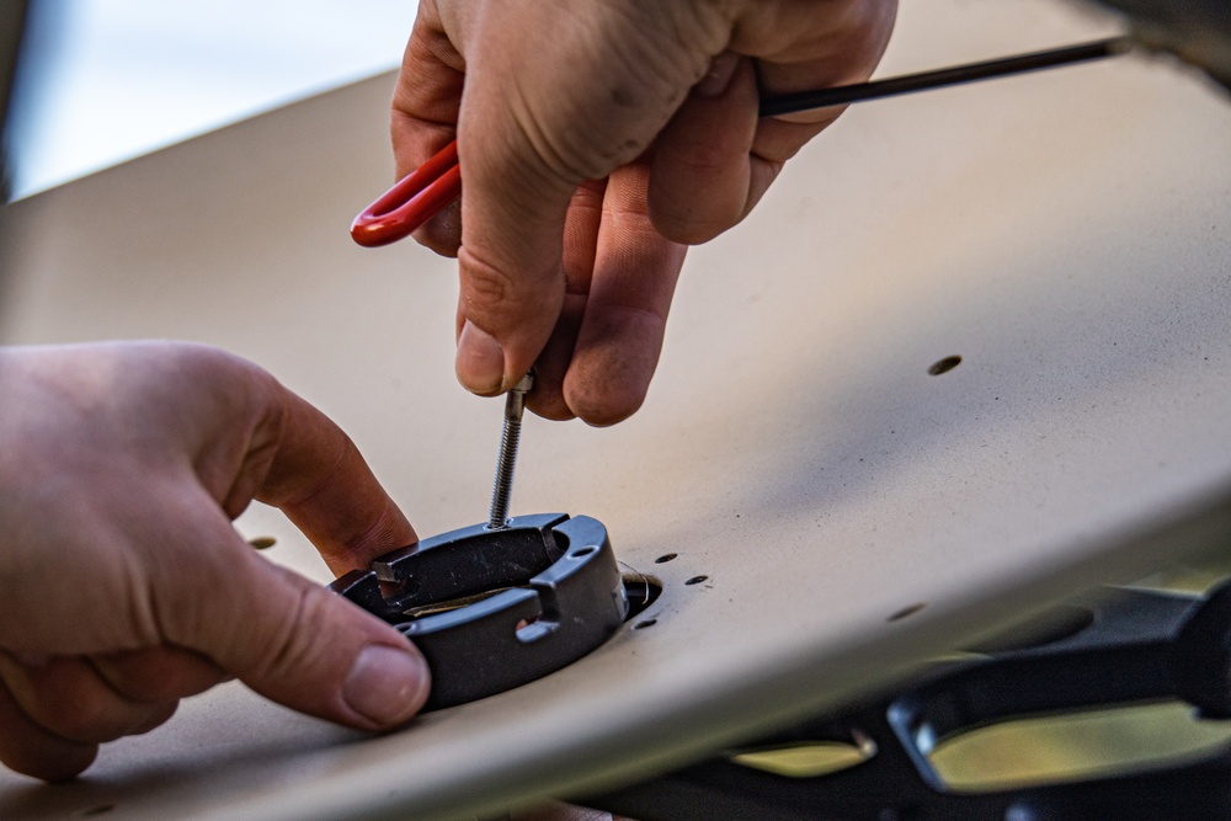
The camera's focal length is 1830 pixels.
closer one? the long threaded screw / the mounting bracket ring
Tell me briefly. The mounting bracket ring.
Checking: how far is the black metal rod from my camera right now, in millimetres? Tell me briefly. 407 mm, roughly.
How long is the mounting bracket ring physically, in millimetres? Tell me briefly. Probably 68 mm.
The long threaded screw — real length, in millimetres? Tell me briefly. It measures roughly 41 mm.
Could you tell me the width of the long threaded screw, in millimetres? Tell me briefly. roughly 4 mm
